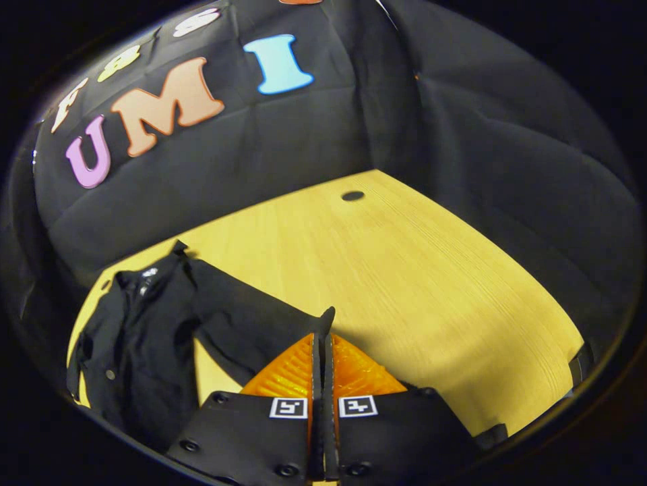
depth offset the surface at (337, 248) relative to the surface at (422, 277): 3.5 inches.
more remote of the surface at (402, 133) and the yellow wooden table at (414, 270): The surface at (402, 133).
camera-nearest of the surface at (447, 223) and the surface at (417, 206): The surface at (447, 223).
